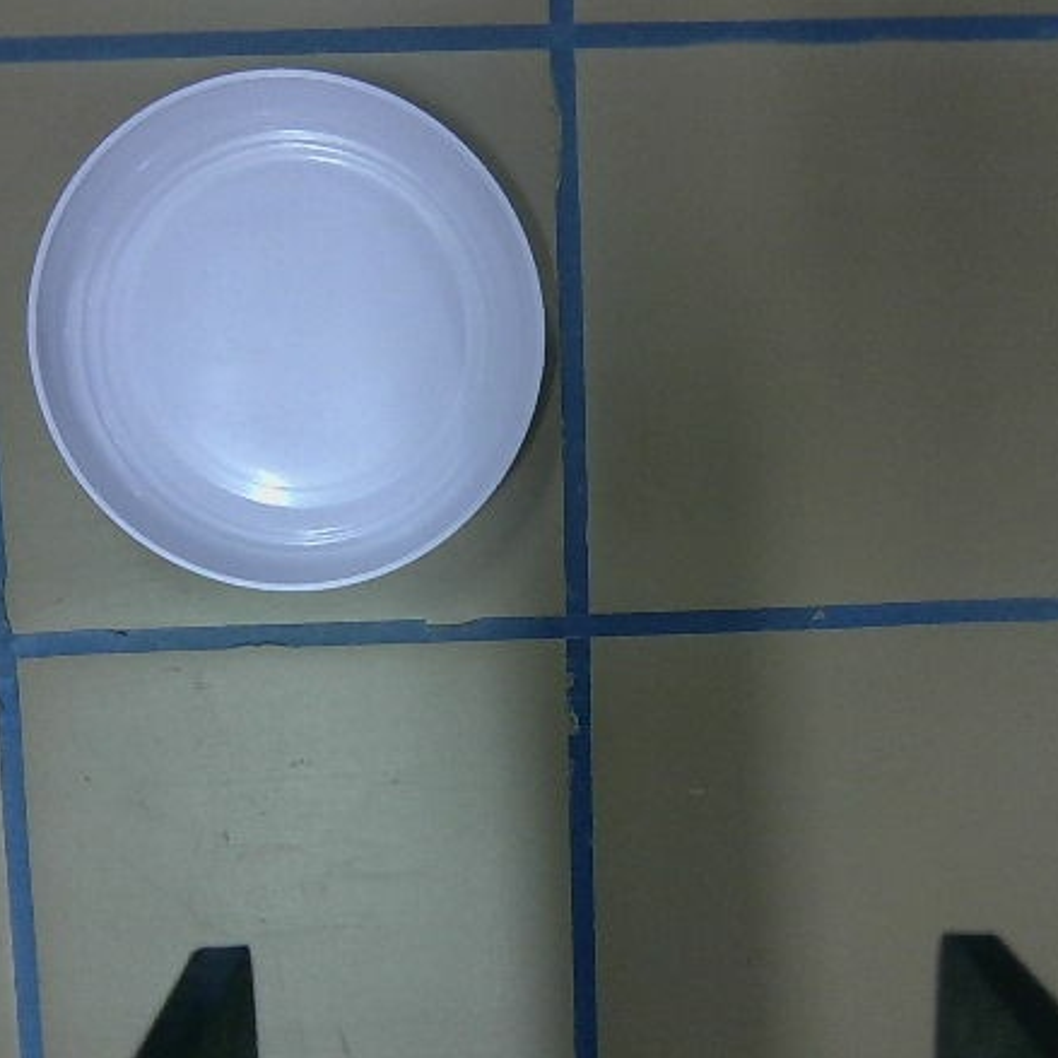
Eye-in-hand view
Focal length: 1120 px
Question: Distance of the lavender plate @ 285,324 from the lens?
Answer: 453 mm

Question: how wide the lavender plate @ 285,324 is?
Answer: 201 mm

